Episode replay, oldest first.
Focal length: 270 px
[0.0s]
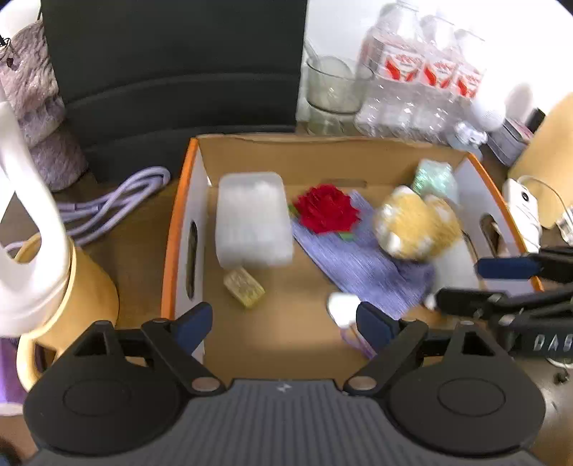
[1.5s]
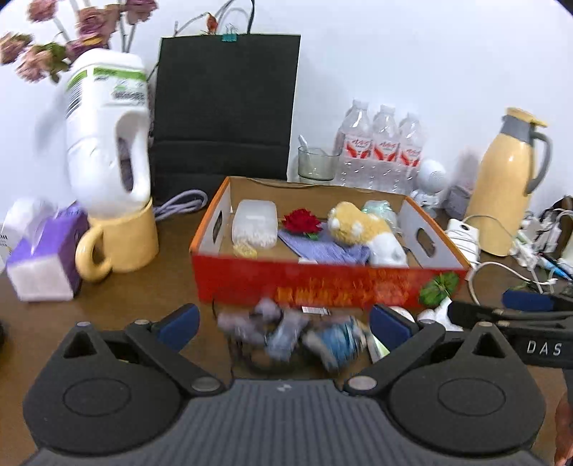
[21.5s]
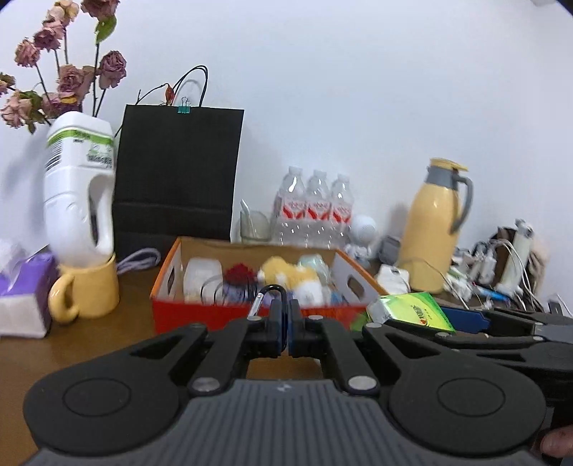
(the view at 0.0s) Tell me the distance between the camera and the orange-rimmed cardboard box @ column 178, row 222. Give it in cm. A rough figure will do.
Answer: About 18 cm.
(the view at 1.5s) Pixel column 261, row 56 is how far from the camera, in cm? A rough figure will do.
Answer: Approximately 36 cm.
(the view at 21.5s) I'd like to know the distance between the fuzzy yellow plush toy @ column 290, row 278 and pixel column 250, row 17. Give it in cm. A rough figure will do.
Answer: It's about 61 cm.
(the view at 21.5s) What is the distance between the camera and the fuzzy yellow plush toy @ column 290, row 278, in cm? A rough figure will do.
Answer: About 43 cm.
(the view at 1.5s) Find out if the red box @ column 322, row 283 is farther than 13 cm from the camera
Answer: Yes.
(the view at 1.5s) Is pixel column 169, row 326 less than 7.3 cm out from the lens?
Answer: No.
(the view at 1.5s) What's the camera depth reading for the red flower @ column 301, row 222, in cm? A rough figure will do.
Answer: Around 40 cm.
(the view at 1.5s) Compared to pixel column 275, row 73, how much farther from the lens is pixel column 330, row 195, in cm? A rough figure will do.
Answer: Looks like 8 cm.
